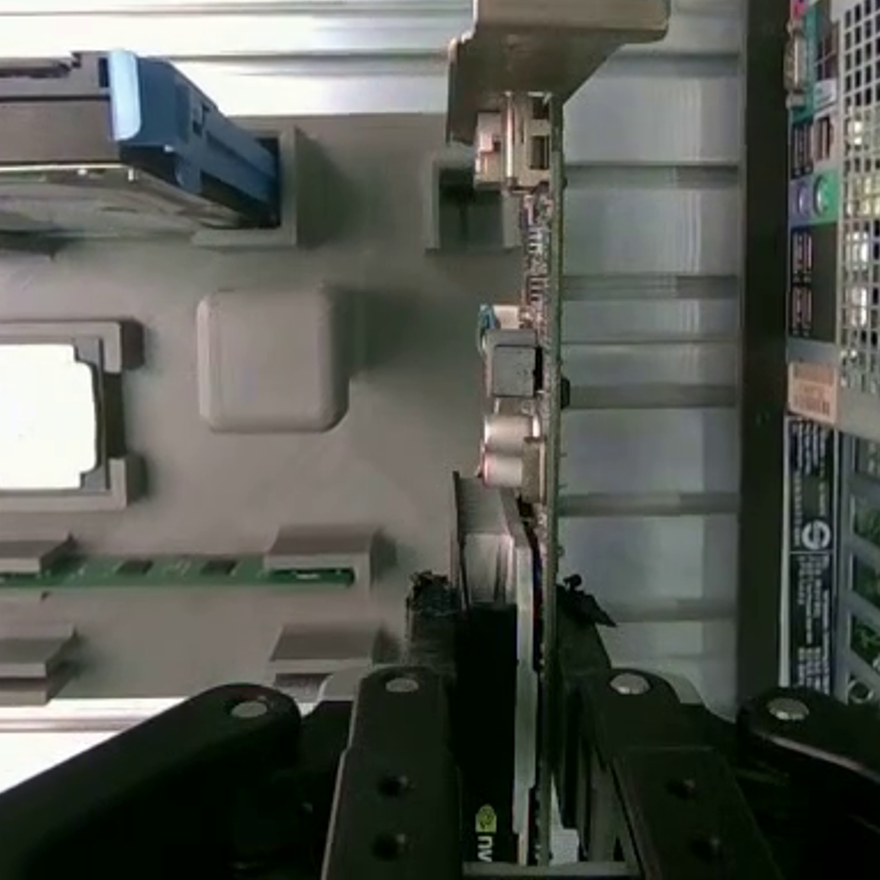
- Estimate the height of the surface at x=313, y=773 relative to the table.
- 23.3 cm.
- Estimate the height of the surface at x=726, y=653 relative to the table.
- 0.0 cm.
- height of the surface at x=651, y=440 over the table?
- 0.0 cm.
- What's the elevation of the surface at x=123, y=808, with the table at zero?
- 24.7 cm.
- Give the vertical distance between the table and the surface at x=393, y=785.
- 24.4 cm.
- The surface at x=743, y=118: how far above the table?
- 1.5 cm.
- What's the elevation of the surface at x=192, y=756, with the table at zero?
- 24.0 cm.
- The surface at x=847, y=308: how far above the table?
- 6.1 cm.
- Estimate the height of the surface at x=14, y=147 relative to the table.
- 15.7 cm.
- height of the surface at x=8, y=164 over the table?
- 15.6 cm.
